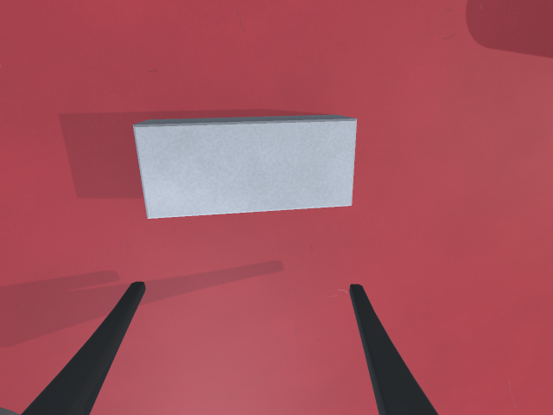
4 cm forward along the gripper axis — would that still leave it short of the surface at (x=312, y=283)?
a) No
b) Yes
a)
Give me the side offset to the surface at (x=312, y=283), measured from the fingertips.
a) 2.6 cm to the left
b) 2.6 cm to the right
b)
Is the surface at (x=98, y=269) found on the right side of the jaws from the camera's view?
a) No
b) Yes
a)
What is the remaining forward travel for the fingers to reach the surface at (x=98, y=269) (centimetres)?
0.7 cm
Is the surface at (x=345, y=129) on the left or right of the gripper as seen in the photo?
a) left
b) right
b)
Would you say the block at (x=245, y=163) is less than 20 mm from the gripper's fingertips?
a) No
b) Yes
a)
